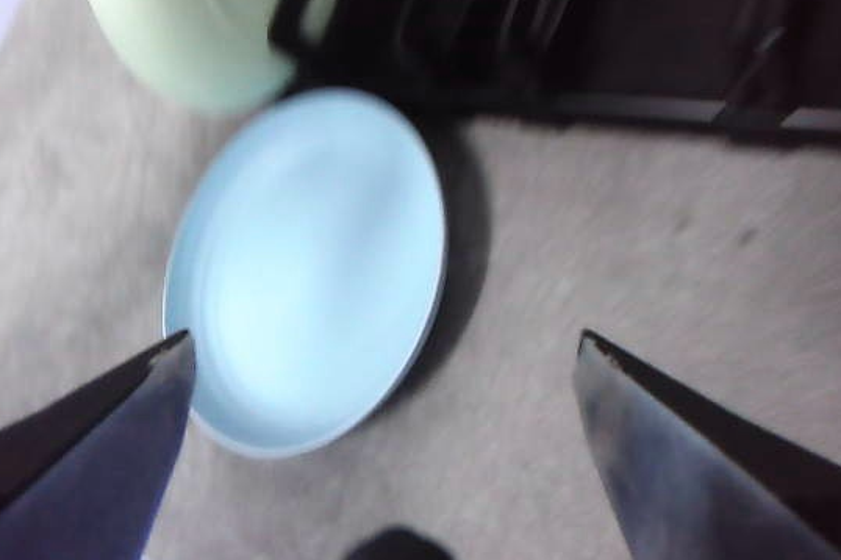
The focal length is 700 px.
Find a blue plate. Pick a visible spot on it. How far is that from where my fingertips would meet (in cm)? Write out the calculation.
Where the fingertips would meet: at (387, 348), depth ≈ 13.4 cm
Blue plate: at (307, 268), depth ≈ 40.6 cm
Ahead = object depth − fingertip depth = 40.6 − 13.4 = 27.2 cm
Right of the fingertips ≈ -4.6 cm
Down from the fingertips ≈ 0.6 cm
Straight-line distance = √(ahead² + right² + down²) = √(27.2² + (-4.6)² + 0.6²) = 27.6 cm
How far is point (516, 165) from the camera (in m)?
0.347
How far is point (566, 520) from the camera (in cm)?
28.1
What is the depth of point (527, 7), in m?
0.282
